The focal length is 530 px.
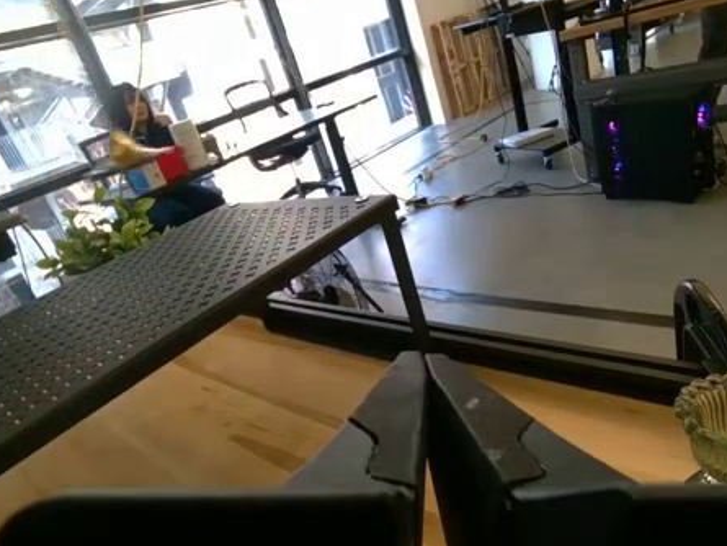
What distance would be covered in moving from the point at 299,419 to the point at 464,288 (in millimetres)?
2016

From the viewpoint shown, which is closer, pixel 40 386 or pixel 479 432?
pixel 479 432

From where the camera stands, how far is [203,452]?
0.402 meters

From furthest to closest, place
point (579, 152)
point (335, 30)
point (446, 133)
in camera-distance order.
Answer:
point (446, 133), point (335, 30), point (579, 152)

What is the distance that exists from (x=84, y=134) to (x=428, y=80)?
3.187 m

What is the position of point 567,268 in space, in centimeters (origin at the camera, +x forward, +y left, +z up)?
(221.5, -86.2, 1.7)

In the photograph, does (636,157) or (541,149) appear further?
(541,149)

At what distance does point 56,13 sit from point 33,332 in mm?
3473

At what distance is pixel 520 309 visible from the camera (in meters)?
2.043

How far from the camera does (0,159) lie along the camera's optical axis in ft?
9.737

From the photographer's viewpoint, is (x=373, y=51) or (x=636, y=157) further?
(x=373, y=51)

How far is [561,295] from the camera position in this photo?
2.047 metres

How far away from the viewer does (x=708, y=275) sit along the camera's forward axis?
1.864 meters

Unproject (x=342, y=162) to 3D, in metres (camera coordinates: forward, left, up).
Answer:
(3.462, 0.133, 0.712)

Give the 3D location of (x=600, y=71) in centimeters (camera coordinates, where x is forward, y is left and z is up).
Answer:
(290.2, -131.0, 111.4)

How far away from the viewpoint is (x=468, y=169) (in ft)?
12.832

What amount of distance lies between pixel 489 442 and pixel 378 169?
4329 millimetres

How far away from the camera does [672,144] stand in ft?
7.796

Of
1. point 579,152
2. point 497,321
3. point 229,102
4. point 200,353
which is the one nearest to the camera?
point 200,353

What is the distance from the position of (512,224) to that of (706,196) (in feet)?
2.966

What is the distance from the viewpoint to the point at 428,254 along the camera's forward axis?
9.267ft

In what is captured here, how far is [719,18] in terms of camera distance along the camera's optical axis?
2499mm

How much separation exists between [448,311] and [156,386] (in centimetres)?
177.3
